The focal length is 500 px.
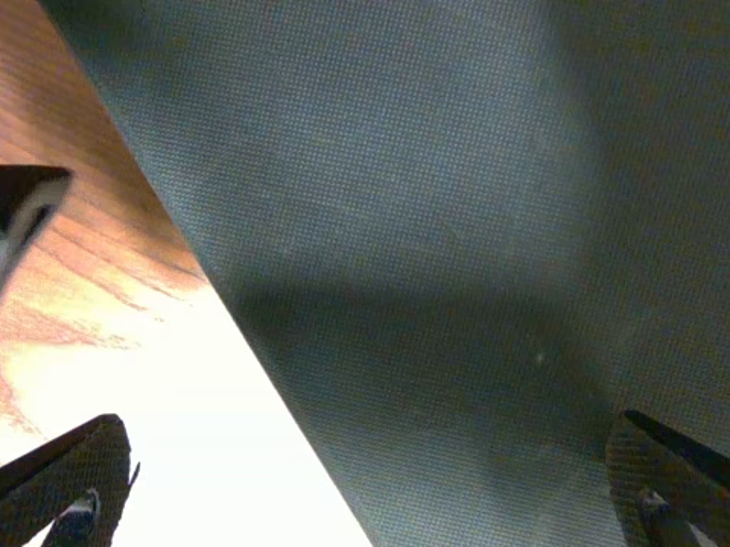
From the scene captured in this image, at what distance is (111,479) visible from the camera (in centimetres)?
9.2

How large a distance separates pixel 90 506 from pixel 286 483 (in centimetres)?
11.4

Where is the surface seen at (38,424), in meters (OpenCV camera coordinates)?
(-0.133, 0.062, 0.199)

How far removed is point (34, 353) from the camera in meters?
0.197

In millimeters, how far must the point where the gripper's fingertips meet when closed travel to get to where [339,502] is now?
110

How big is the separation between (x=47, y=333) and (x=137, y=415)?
0.049m

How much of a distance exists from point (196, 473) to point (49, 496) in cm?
12.8

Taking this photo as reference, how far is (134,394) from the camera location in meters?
0.195

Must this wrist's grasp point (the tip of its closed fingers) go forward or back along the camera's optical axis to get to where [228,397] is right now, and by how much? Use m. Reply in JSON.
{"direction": "forward", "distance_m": 0.096}

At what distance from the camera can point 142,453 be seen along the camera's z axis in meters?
0.196

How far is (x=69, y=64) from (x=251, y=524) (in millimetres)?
193

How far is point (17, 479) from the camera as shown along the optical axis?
0.234ft

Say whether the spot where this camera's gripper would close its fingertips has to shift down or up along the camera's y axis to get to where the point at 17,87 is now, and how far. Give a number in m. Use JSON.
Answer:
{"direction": "up", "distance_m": 0.107}

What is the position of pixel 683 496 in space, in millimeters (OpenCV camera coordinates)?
(46, 32, 72)

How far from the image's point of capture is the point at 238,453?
0.632ft

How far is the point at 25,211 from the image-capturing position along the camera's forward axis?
0.118 metres

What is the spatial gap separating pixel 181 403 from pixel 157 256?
59 mm

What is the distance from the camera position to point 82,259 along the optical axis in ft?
0.632

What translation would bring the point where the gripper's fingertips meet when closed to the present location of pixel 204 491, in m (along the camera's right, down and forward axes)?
(-0.063, 0.052, 0.100)

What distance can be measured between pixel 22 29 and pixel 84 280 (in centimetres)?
10.0

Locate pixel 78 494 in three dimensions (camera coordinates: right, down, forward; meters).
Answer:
(-0.048, 0.037, 0.082)

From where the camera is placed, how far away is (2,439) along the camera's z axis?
7.93 inches
